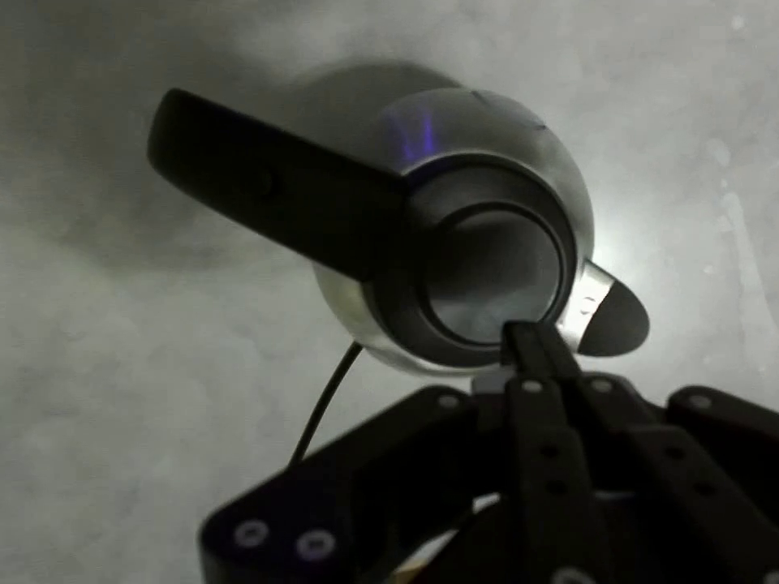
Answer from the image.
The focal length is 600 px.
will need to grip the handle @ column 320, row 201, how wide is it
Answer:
Approx. 3.6 cm.
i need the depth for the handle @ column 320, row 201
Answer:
Approx. 20.7 cm.
